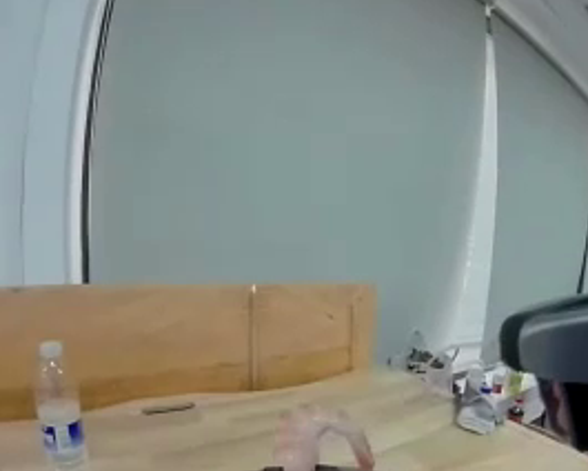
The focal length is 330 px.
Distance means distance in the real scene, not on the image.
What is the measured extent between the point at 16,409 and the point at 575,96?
3893mm

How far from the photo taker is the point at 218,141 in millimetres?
1077

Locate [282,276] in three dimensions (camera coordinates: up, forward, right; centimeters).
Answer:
(-14.6, 119.4, -4.1)

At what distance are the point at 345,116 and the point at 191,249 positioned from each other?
0.77 m

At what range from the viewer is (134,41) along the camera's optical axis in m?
0.94

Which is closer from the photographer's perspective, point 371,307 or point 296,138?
point 371,307

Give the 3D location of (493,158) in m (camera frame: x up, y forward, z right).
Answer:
(0.472, 1.752, 1.117)

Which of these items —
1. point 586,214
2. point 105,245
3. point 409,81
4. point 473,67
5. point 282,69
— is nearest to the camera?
point 105,245

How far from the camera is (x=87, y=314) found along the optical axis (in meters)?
0.67

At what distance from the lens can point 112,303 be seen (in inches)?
27.46

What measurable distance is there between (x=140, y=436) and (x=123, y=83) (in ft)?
3.12

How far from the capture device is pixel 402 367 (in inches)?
54.22

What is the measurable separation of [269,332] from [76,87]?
787 mm

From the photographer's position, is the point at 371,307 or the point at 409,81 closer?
the point at 371,307

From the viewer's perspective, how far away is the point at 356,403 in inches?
29.33

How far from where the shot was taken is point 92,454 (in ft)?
1.52

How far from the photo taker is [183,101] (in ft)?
3.35

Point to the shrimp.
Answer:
[313,458]
